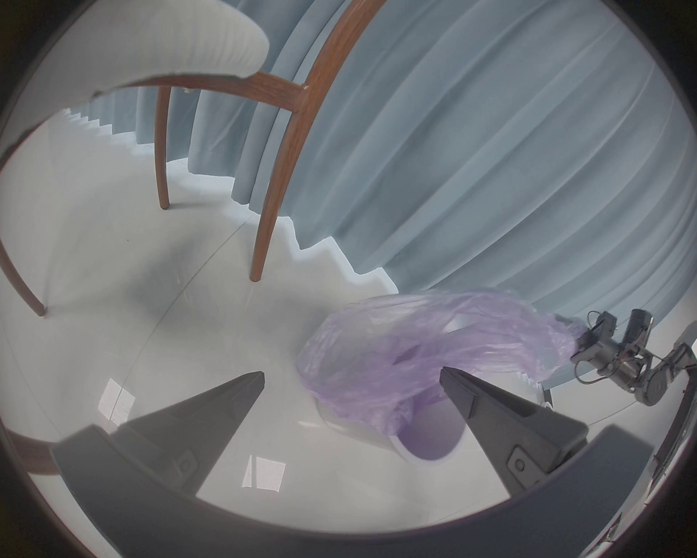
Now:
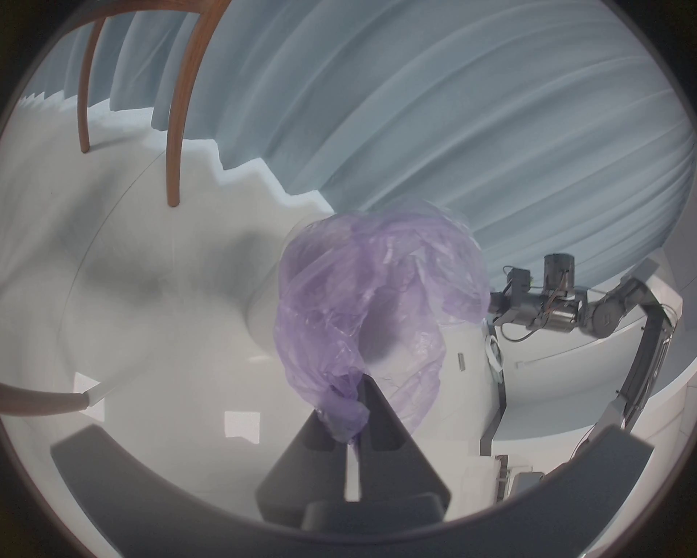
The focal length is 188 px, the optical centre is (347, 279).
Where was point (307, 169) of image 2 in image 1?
[377, 252]
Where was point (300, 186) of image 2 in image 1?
[368, 267]
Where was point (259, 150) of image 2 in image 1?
[331, 230]
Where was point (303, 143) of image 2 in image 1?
[373, 228]
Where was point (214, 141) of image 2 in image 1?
[290, 219]
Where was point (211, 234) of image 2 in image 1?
[287, 310]
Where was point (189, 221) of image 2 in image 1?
[268, 296]
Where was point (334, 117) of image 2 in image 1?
[405, 208]
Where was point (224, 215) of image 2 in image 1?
[300, 292]
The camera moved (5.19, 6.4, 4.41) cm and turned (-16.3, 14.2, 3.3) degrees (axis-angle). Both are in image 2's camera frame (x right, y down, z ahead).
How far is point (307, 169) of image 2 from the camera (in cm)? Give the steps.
Match in image 1: (377, 252)
Lens distortion: too large to triangulate
Estimated depth ≈ 44.4 cm
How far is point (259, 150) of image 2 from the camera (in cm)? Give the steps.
Match in image 1: (331, 230)
Lens distortion: too large to triangulate
Estimated depth ≈ 42.9 cm
